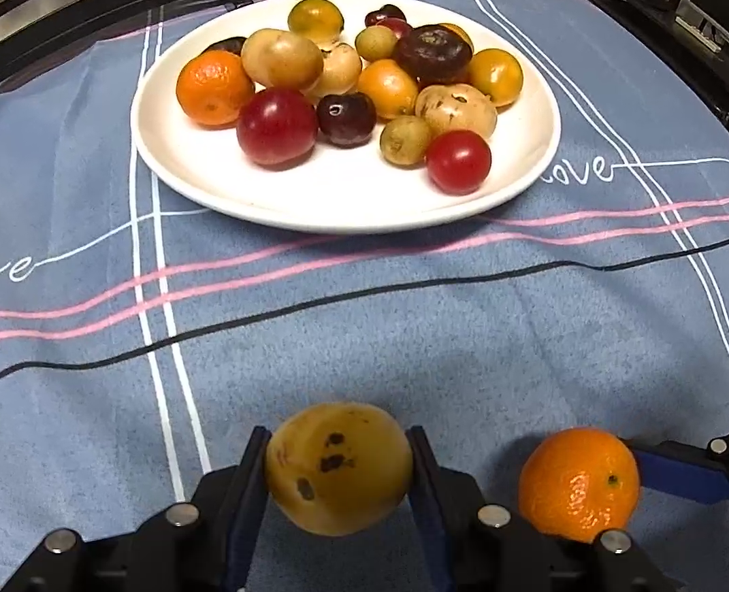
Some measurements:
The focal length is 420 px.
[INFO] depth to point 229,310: 173 millimetres.
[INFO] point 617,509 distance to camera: 100 millimetres.
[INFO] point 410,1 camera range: 275 millimetres.
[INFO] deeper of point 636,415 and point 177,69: Point 177,69.
